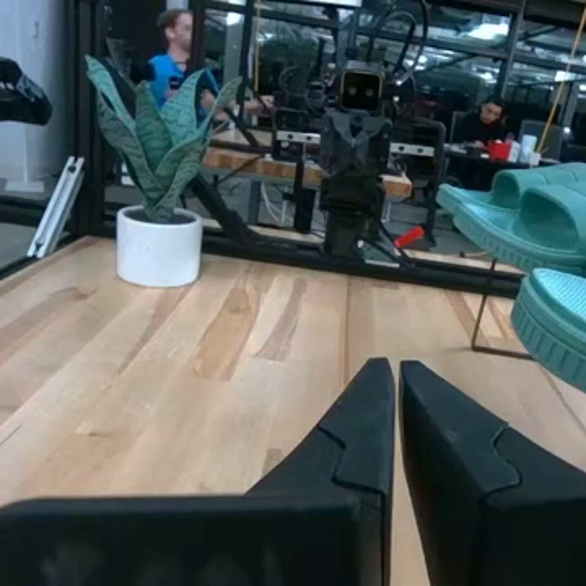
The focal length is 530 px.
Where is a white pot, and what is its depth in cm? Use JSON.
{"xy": [158, 246], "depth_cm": 59.7}
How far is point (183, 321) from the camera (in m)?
0.54
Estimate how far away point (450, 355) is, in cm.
56.9
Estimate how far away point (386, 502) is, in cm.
6.5
